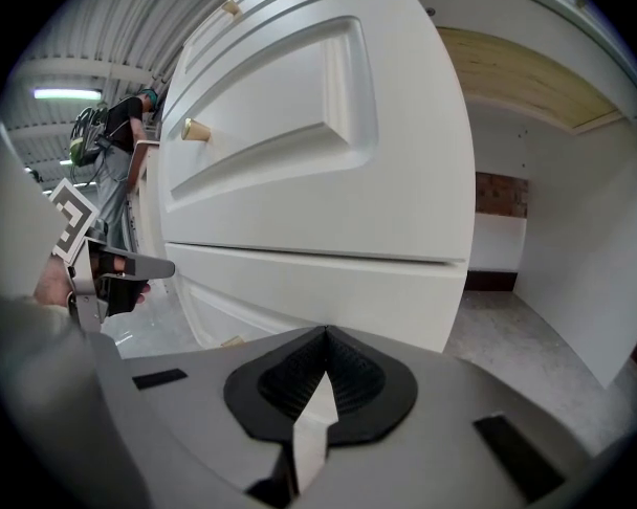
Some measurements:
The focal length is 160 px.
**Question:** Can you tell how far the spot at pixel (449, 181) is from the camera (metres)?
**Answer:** 0.054 metres.

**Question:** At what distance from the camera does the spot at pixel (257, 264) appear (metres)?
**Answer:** 0.123 metres.

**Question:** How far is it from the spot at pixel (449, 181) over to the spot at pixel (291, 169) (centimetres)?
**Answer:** 8.5 centimetres.

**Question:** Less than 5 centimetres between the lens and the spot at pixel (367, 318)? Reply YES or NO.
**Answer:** NO.

